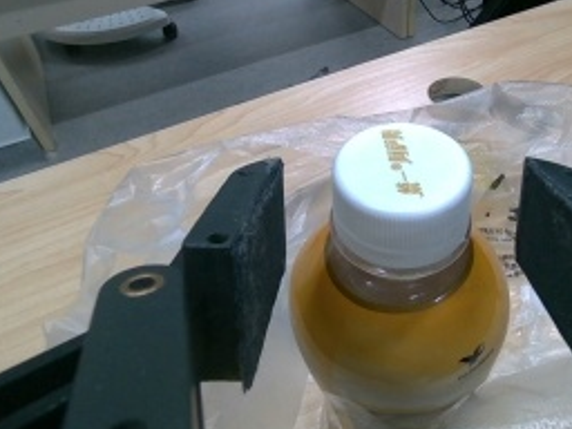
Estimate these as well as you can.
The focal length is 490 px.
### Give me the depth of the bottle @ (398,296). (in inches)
4.2 inches

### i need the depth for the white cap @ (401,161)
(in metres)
0.102 metres

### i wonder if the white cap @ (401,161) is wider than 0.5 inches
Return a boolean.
true

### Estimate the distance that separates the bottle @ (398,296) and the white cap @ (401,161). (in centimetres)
3.0 centimetres

